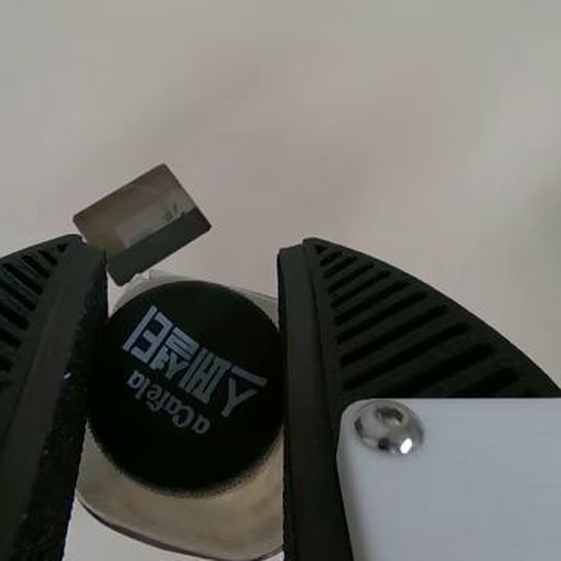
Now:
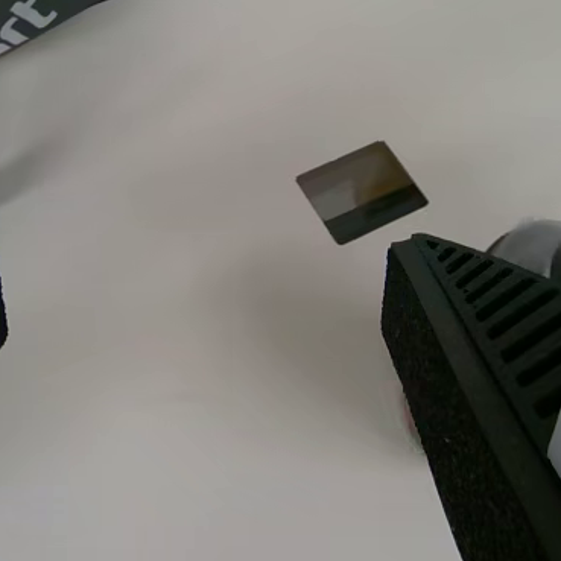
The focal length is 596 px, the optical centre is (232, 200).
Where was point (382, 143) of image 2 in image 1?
[165, 167]
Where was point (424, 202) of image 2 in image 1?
[207, 228]
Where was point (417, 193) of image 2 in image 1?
[202, 219]
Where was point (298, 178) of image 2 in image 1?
[76, 217]
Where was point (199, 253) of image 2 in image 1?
out of view
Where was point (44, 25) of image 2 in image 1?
out of view
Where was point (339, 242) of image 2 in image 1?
[121, 284]
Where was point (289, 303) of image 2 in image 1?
hidden
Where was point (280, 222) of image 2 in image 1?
hidden
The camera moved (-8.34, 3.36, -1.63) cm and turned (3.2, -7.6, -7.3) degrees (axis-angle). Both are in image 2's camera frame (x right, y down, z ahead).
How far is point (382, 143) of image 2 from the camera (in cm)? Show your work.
In image 1: (165, 167)
Lens distortion: small
With the camera's turn undone = (165, 167) rotated by (-3.2, 7.6, 7.3) degrees = (247, 197)
Disparity in x = 247 − 382 = -135 px
Pixels from centre = 247 − 232 = 15 px
Depth = (focal length × move right − pixels from centre × move ahead) ÷ disparity = (596 × (-8.34) − 15 × (-1.63)) ÷ (-135) = (-4970.64 − (-24.45)) ÷ (-135) = -4946.19 ÷ (-135) = 36.6 cm
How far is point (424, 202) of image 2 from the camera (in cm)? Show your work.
In image 1: (207, 228)
Lens distortion: small
With the camera's turn undone = (207, 228) rotated by (-3.2, 7.6, 7.3) degrees = (281, 263)
Disparity in x = 281 − 424 = -143 px
Pixels from centre = 281 − 232 = 49 px
Depth = (focal length × move right − pixels from centre × move ahead) ÷ disparity = (596 × (-8.34) − 49 × (-1.63)) ÷ (-143) = (-4970.64 − (-79.87)) ÷ (-143) = -4890.77 ÷ (-143) = 34.2 cm
